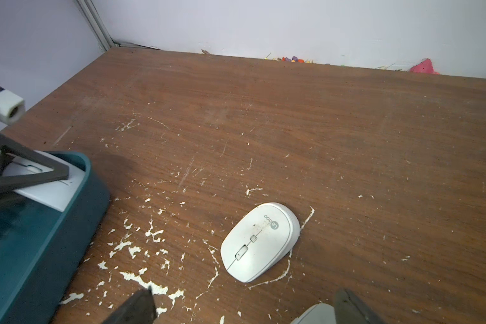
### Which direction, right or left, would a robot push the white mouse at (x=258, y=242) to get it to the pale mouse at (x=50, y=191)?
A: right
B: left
B

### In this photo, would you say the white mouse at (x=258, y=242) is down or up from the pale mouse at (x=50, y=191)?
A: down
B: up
A

